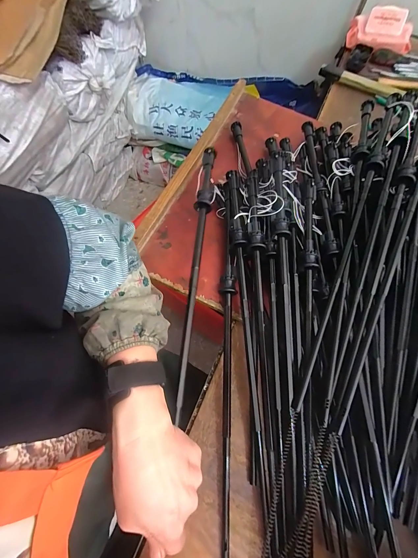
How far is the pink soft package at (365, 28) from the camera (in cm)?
71.0
